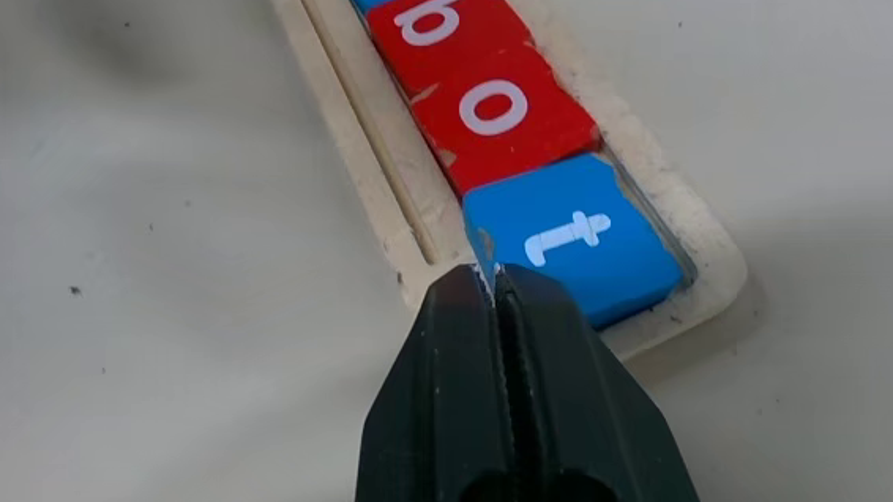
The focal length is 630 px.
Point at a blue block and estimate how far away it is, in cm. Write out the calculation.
Position in the image: (562, 221)
Edges: (538, 170), (605, 324)
Apparent size = √((605 - 538)² + (324 - 170)²) = 168 px
True size ≈ 3.3 cm
Distance = focal length · true size / apparent size = 630 · 3.3 / 168 = 12.4 cm
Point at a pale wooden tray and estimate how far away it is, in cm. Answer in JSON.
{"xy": [411, 206], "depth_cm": 13.5}
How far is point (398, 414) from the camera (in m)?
0.068
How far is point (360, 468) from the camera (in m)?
0.064
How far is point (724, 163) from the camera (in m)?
0.129
